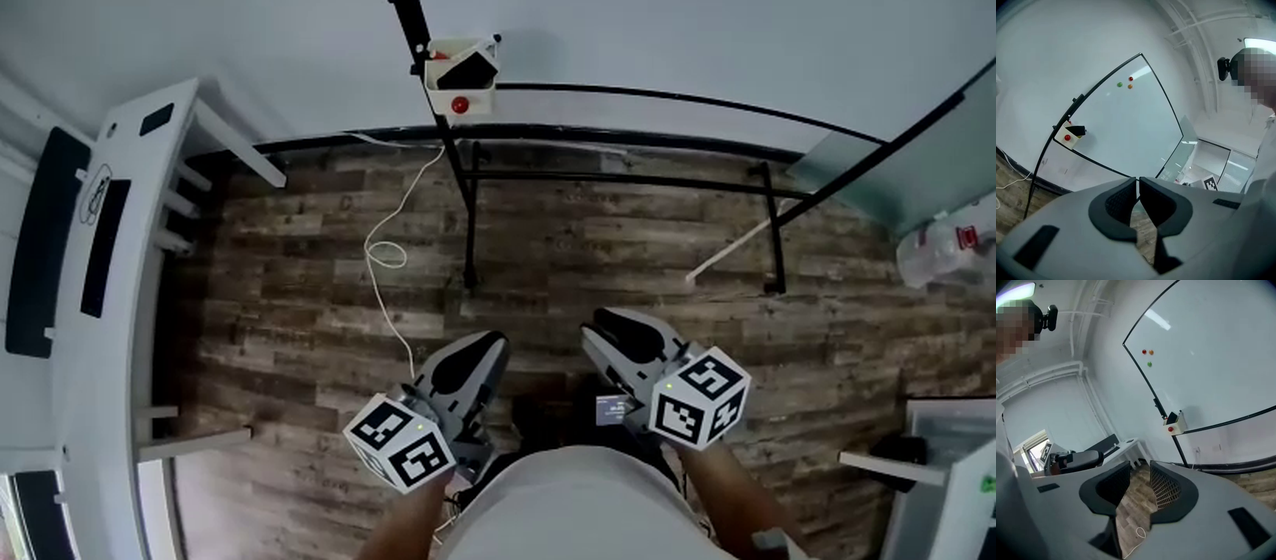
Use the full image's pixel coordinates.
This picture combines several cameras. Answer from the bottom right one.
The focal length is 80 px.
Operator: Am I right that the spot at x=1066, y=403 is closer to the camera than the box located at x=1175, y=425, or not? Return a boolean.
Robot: False
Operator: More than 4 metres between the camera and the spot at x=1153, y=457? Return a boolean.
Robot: False
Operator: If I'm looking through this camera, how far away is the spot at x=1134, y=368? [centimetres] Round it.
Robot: Roughly 103 centimetres.
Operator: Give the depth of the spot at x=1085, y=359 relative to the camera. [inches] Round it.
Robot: Around 76 inches.
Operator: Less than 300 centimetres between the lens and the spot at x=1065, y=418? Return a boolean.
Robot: True
